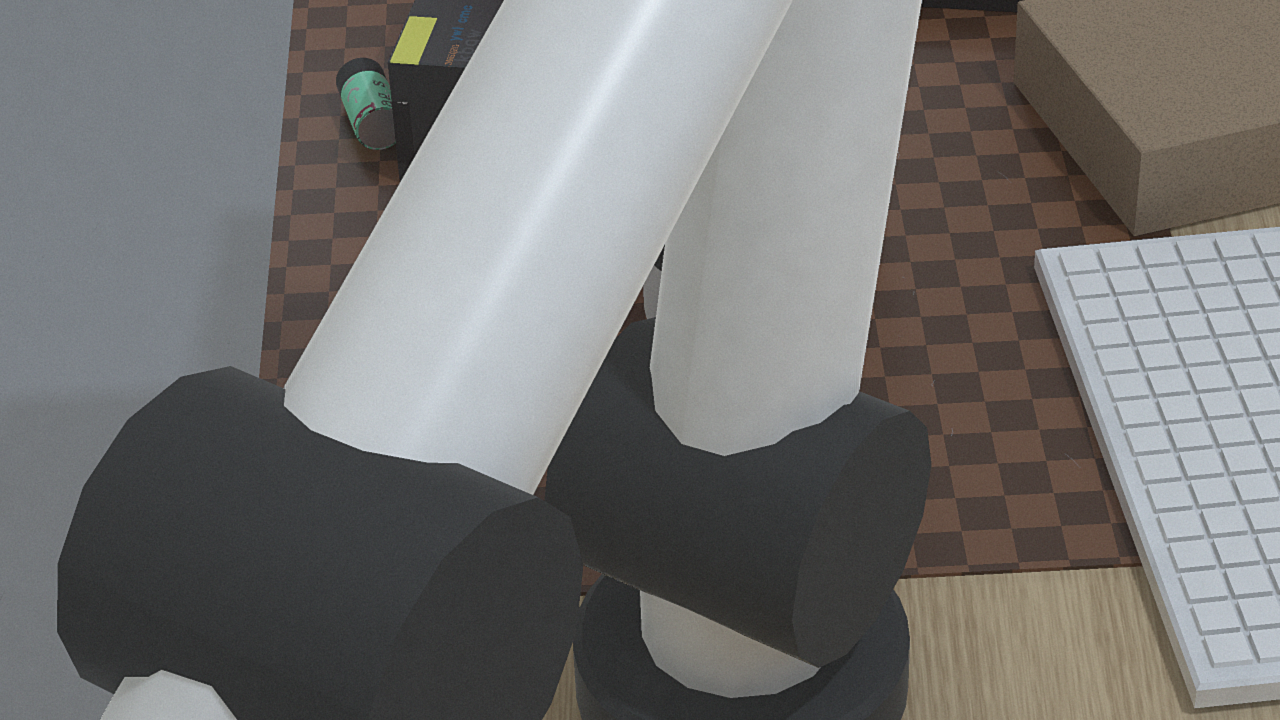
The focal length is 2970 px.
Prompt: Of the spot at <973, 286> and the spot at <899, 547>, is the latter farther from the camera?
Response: No.

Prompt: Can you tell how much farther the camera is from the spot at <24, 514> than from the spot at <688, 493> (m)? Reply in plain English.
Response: Along the optical axis, the spot at <24, 514> lies beyond the spot at <688, 493> by 1.30 m.

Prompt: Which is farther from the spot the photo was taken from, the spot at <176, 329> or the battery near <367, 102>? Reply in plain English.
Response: Of the pair the spot at <176, 329> and the battery near <367, 102>, the one farther out is the spot at <176, 329>.

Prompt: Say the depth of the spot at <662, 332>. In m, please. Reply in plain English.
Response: From the viewpoint of this photo, the spot at <662, 332> is 1.11 m away.

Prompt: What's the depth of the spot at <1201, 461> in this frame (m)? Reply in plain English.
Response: The depth of the spot at <1201, 461> is 1.30 m.

